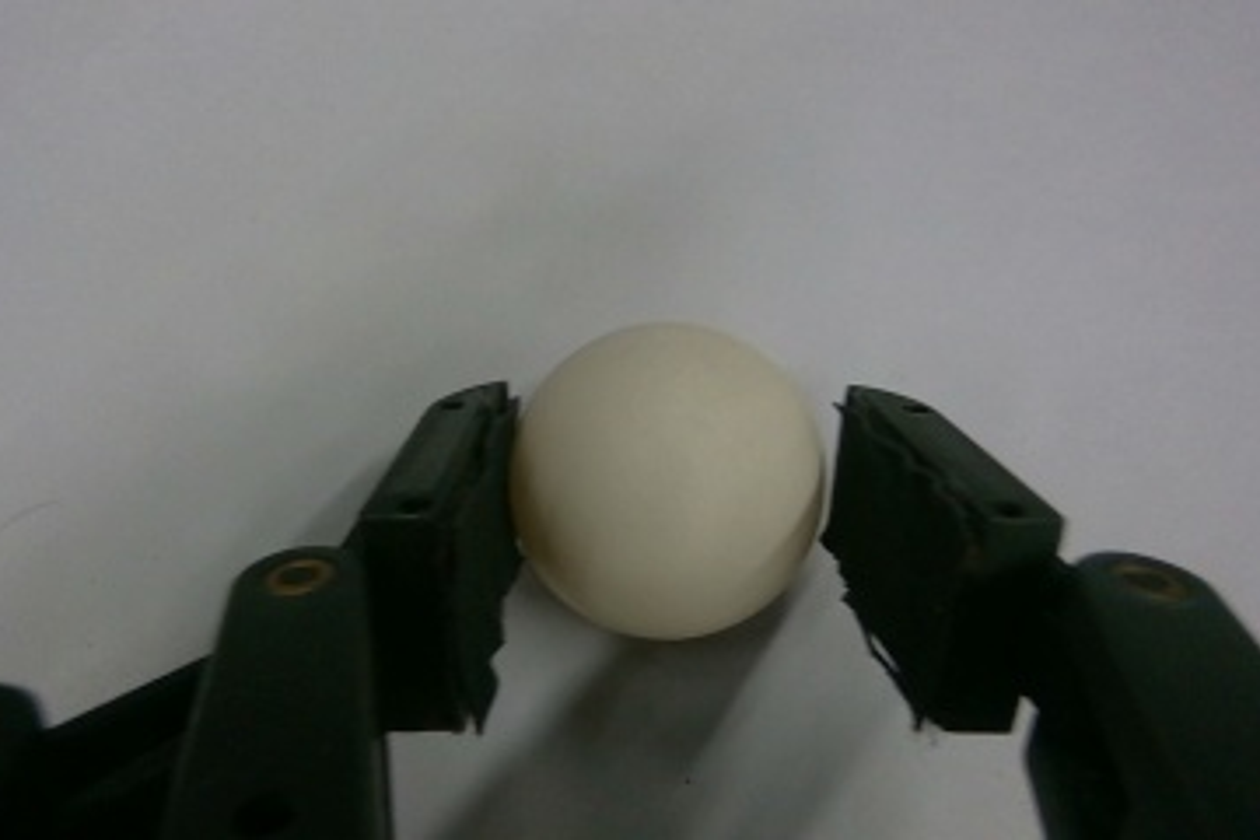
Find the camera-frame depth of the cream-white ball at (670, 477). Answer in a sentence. Measured from the camera, the cream-white ball at (670, 477) is 72 mm away.
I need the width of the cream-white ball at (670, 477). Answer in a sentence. In reality, the cream-white ball at (670, 477) is 34 mm wide.
